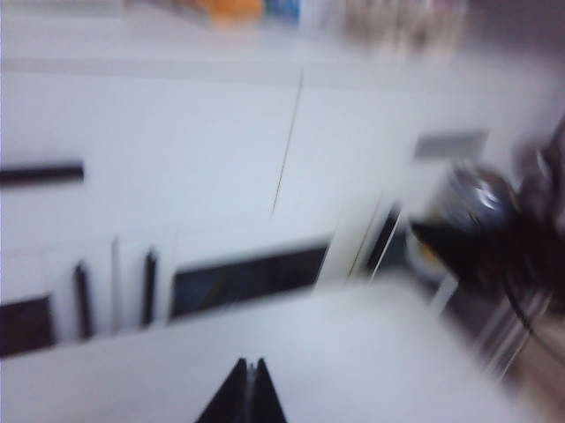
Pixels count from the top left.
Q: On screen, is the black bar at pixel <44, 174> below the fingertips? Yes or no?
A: No
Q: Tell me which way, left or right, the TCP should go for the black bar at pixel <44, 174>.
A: left
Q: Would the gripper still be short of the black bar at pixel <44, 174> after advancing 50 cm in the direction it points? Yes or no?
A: No
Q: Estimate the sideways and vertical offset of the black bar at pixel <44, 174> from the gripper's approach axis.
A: 21.4 cm left; 6.6 cm down
